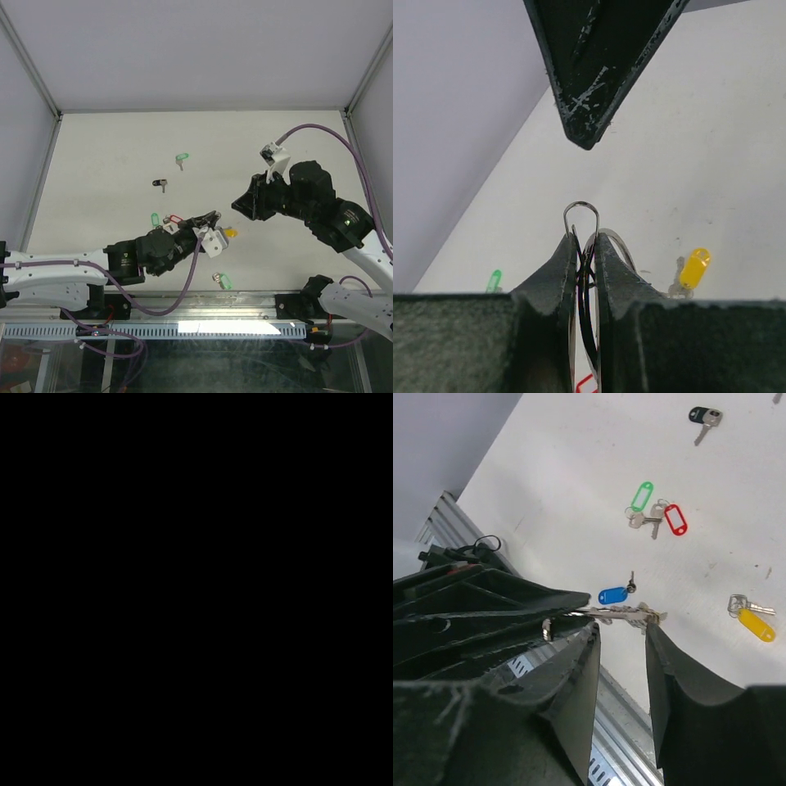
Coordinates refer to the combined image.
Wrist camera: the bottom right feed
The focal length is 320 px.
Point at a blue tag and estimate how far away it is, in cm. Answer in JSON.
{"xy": [612, 595], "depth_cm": 46.2}
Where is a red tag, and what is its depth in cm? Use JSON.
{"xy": [675, 519], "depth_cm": 44.0}
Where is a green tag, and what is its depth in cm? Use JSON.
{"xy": [643, 495], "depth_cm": 47.3}
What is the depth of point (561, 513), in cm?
54.4
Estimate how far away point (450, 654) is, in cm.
16.6
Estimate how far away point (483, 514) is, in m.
0.642
